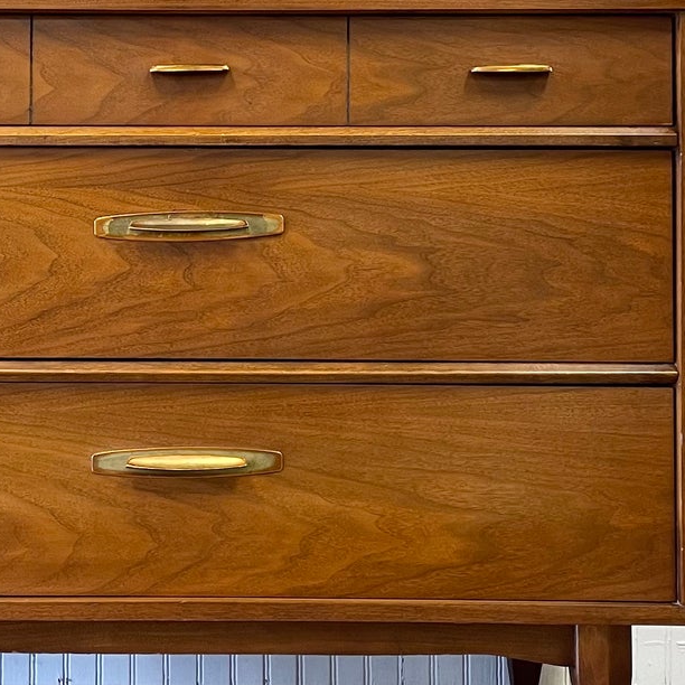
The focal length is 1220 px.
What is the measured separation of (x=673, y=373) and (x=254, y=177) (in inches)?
17.8

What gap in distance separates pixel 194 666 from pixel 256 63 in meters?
0.84

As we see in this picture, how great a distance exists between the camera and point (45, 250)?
45.9 inches

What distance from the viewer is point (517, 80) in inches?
48.2

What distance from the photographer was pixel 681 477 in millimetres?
1248

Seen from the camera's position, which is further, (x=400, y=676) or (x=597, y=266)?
(x=400, y=676)

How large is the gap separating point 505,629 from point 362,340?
33 cm

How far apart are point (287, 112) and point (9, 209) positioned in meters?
0.29

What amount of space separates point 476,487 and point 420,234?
0.83 ft

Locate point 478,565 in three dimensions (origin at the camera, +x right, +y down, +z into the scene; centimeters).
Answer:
(13, 21, 124)

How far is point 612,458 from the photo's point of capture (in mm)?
1249

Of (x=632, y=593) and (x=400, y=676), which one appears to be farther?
(x=400, y=676)

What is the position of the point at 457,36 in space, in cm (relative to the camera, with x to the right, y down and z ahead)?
(11, -30, 121)

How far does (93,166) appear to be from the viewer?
1.17 m

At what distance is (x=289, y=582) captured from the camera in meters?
1.22

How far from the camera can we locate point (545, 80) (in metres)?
1.22

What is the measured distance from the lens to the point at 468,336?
4.03 feet

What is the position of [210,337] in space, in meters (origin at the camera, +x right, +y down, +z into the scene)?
(-0.13, -0.01, 1.20)

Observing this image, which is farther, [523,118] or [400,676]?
[400,676]

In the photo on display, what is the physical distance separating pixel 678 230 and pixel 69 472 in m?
0.64

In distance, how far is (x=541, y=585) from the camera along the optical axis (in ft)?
4.11
